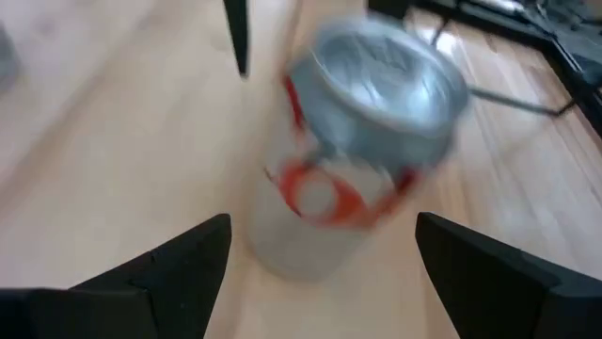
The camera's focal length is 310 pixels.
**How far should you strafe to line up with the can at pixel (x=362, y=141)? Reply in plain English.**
1.0 centimeters right or so.

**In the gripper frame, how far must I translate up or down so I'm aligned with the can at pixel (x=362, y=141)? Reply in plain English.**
3.0 centimeters up.

